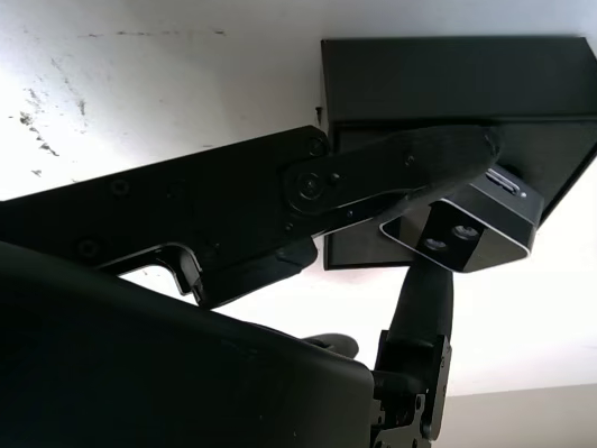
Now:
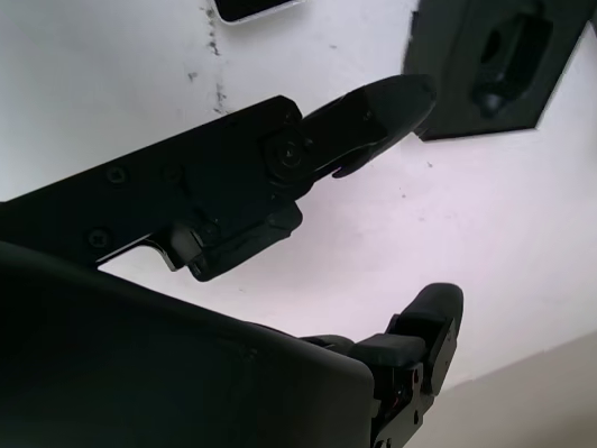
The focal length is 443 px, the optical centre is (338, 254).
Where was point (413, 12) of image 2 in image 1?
[318, 109]
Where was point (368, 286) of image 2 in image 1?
[345, 330]
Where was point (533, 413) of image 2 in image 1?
[572, 440]
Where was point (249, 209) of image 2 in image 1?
on the gripper
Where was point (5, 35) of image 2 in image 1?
out of view
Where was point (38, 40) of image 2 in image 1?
out of view
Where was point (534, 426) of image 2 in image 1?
out of view
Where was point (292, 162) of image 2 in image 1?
on the gripper
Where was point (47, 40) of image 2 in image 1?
out of view
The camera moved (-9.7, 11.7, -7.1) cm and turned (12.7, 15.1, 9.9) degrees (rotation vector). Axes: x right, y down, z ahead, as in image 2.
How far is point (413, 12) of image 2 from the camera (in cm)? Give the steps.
Same point in image 1: (318, 109)
Lens distortion: small
With the camera's turn undone = (318, 109) rotated by (-12.7, -15.1, -9.9) degrees = (184, 223)
Parallax in x = 184 - 413 = -229 px
Pixels from centre = 184 - 338 = -154 px
Depth = (focal length × move right - pixels from centre × move ahead) / parallax = (443 × (-9.7) - (-154) × (-7.1)) / (-229) = (-4297.1 - 1093.4) / (-229) = -5390.5 / (-229) = 23.5 cm
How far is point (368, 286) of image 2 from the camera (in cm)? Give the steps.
Same point in image 1: (345, 330)
Lens distortion: small
With the camera's turn undone = (345, 330) rotated by (-12.7, -15.1, -9.9) degrees = (246, 449)
Parallax in y = 449 - 286 = 163 px
Pixels from centre = 449 - 254 = 195 px
Depth = (focal length × move down - pixels from centre × move ahead) / parallax = (443 × 11.7 - 195 × (-7.1)) / 163 = (5183.1 - (-1384.5)) / 163 = 6567.6 / 163 = 40.3 cm
